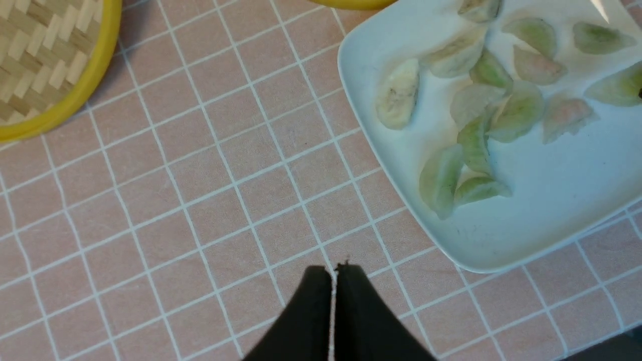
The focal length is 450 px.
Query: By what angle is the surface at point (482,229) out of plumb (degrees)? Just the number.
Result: 85
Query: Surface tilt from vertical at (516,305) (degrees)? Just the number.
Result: 90
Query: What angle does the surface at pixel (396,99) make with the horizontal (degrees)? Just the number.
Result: 21
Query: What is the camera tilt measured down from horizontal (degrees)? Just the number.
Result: 80
